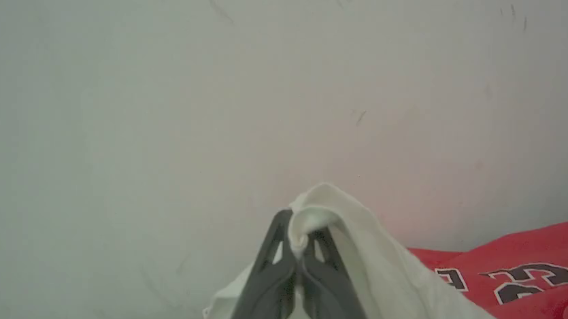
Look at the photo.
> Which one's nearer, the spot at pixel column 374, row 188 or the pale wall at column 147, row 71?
The pale wall at column 147, row 71.
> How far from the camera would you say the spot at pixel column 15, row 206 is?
12 inches.
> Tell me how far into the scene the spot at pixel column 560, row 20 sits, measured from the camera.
13 inches.
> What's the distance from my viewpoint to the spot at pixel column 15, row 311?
13 inches.
